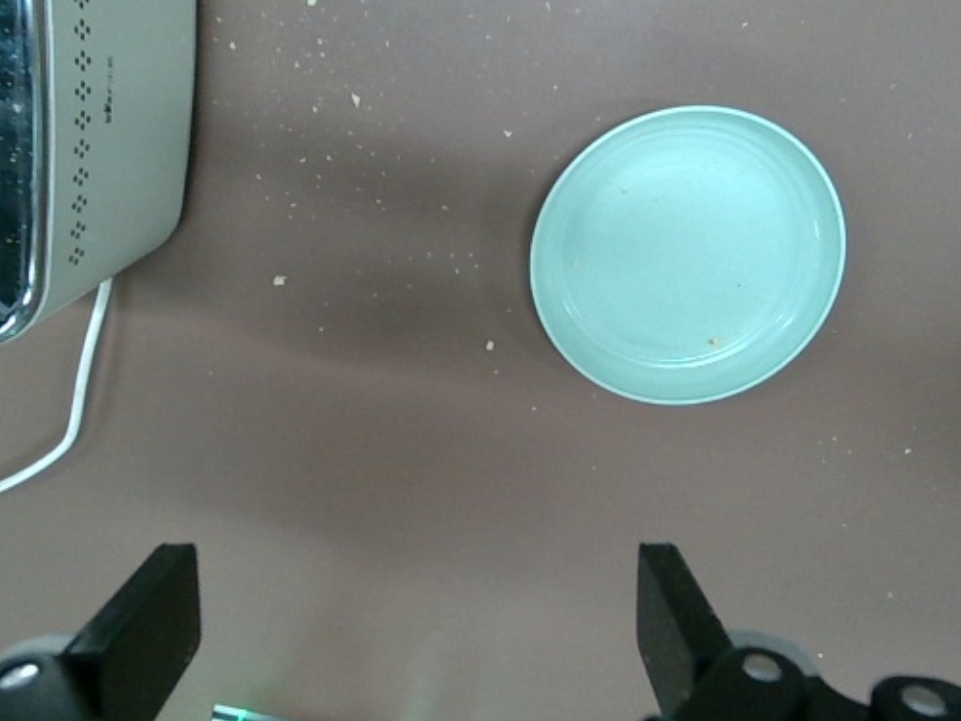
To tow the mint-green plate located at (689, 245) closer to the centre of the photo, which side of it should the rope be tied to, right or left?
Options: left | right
left

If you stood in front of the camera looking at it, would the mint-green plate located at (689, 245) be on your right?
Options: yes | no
no

